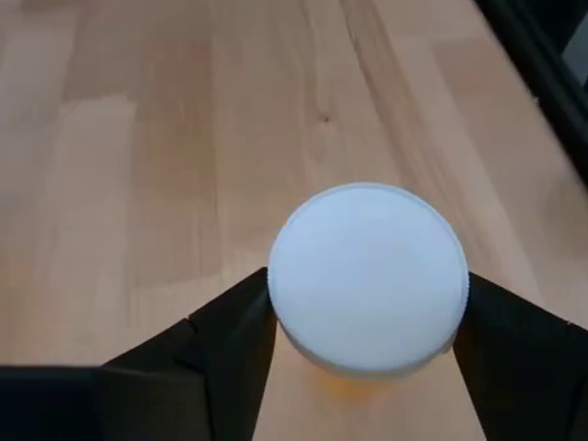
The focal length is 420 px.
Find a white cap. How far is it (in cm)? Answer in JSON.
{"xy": [368, 274], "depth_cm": 9.2}
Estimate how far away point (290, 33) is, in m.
0.277
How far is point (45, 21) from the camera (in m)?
0.297
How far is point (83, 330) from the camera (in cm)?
17.9
